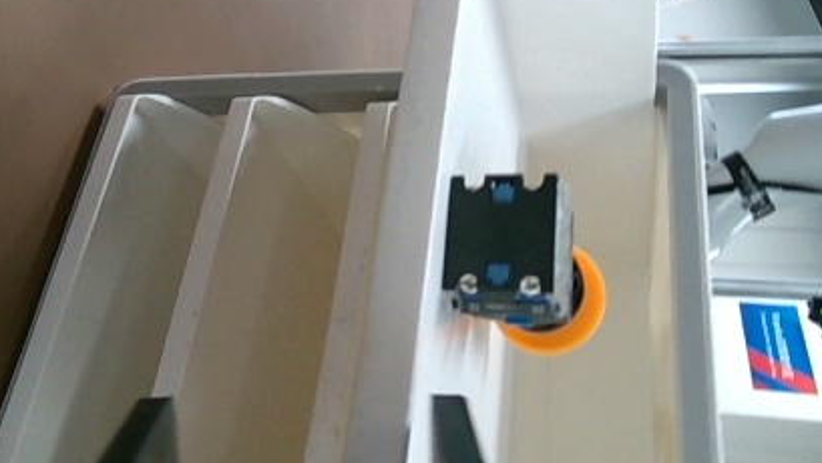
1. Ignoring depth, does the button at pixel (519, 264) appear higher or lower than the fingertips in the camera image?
In the camera image, the button at pixel (519, 264) appears higher than the fingertips.
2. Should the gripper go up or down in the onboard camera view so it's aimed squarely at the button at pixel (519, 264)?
Go up.
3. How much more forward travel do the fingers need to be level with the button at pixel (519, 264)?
It's 1.7 inches.
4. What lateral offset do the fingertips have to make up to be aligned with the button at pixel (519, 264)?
About 2.1 inches to the right.
